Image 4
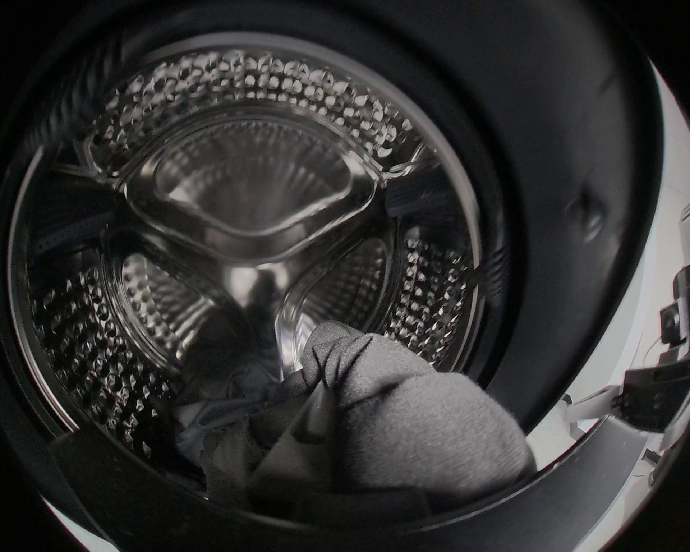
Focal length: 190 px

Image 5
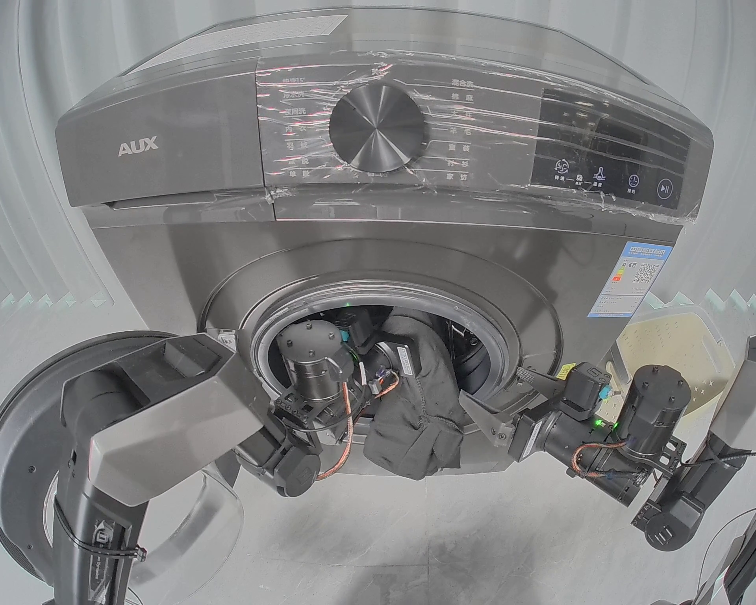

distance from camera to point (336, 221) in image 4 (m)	0.282
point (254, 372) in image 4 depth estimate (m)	0.212
